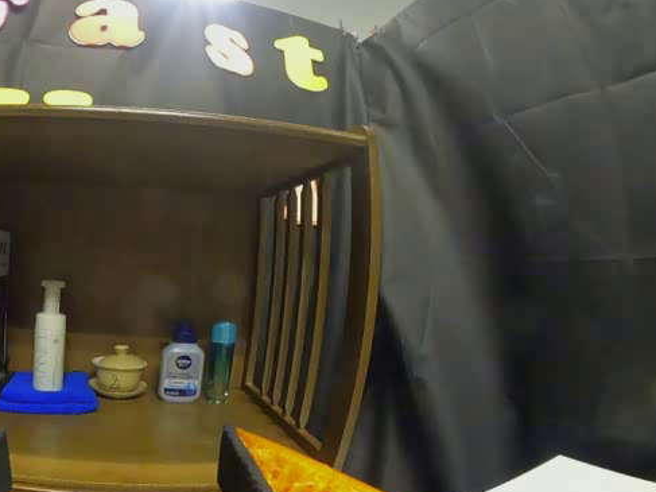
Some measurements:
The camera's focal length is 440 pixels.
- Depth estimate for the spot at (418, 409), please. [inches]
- 41 in
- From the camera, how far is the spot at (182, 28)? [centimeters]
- 119 cm
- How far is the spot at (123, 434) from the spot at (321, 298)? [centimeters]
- 29 cm
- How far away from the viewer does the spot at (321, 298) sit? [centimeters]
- 50 cm
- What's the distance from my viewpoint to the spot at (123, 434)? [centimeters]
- 42 cm
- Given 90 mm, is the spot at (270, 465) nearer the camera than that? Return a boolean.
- False
